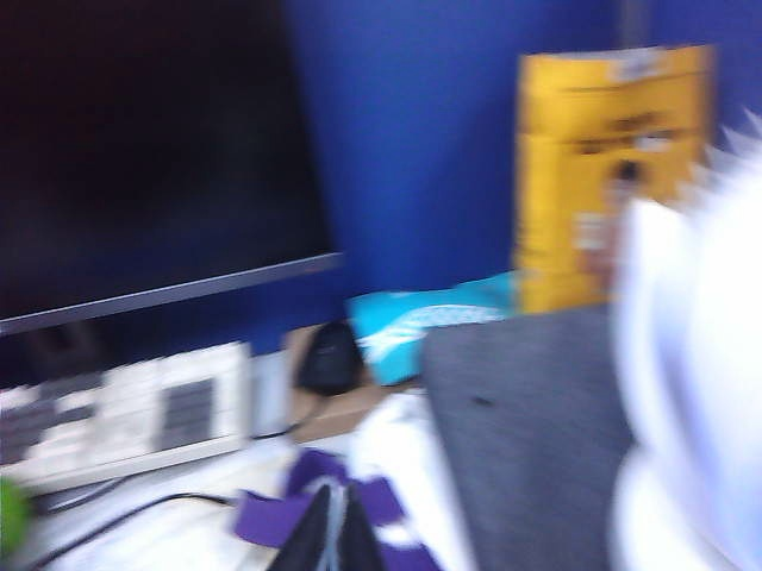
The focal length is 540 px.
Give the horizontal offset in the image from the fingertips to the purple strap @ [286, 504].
That's 6.7 cm to the left.

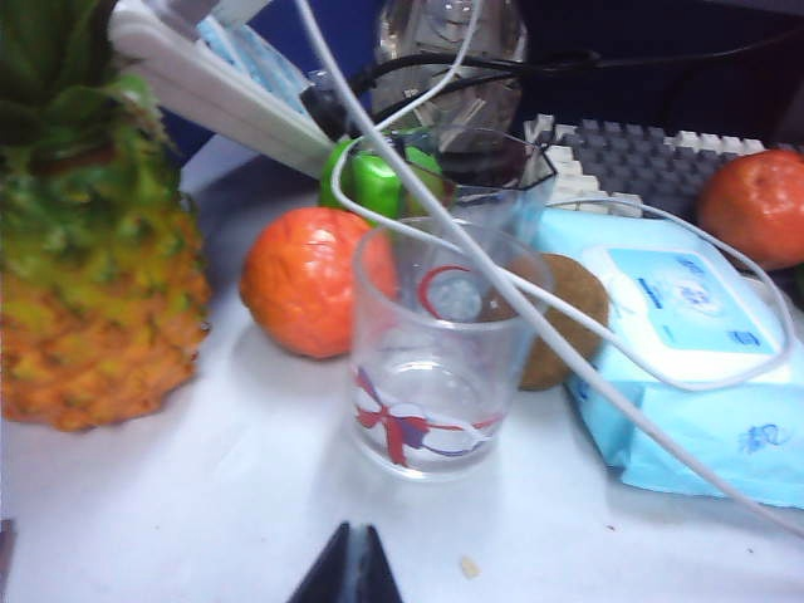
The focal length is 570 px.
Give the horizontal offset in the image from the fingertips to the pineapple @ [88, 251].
That's 10.5 cm to the left.

